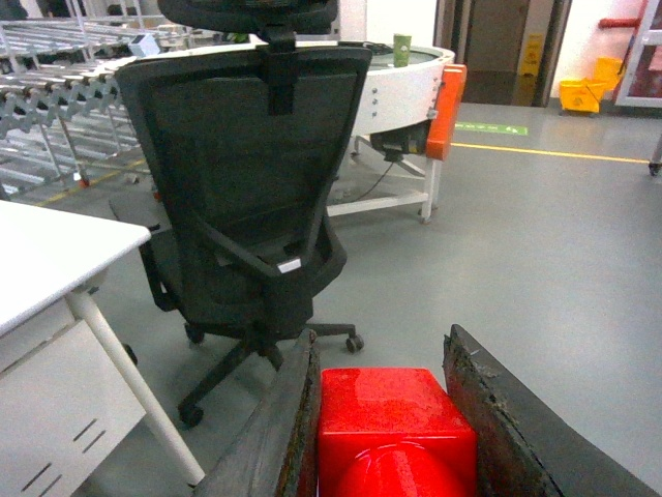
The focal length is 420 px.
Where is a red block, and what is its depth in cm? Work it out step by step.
Pixel: (393, 430)
Endpoints: (319, 432), (474, 432)
Size in the image = 474 − 319 = 155 px
True size ≈ 3.0 cm
Distance = focal length × true size ÷ size in the image = 420 × 3.0 ÷ 155 = 8.1 cm
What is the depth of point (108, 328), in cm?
81.2
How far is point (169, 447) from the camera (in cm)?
94.1
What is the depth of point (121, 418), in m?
0.84
